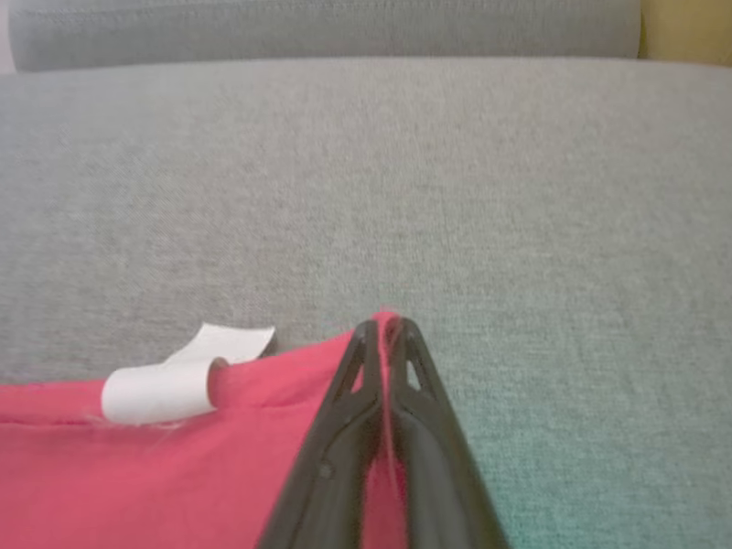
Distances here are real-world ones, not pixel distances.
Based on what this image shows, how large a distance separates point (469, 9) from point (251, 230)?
27.9cm

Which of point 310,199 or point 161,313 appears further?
point 310,199

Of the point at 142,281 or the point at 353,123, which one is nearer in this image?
the point at 142,281

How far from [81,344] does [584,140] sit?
0.723 ft

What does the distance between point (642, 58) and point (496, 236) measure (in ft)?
1.138

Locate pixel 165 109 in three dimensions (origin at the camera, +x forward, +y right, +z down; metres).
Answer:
(0.225, -0.097, -0.080)

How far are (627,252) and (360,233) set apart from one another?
0.338 feet

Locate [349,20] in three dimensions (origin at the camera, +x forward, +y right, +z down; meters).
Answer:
(0.351, -0.012, -0.193)

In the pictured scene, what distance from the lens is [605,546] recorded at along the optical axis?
0.389 ft

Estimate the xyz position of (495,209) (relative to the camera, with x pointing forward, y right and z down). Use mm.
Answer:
(182, 52, -26)

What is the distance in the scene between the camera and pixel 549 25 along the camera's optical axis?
355 millimetres

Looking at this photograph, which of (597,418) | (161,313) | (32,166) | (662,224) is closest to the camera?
(597,418)

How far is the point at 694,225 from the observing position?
0.177 meters

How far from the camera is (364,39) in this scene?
0.357m

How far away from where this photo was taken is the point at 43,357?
149 millimetres

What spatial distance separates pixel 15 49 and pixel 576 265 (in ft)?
1.521

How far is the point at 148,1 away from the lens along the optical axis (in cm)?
35.3

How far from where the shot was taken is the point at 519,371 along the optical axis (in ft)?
0.473

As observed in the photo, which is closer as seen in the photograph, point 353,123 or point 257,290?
point 257,290

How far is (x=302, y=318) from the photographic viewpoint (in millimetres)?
155

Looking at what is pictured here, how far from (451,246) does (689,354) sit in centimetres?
9.0

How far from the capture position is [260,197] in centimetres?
18.6

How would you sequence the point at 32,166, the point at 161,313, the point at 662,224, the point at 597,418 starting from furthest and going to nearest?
1. the point at 32,166
2. the point at 662,224
3. the point at 161,313
4. the point at 597,418
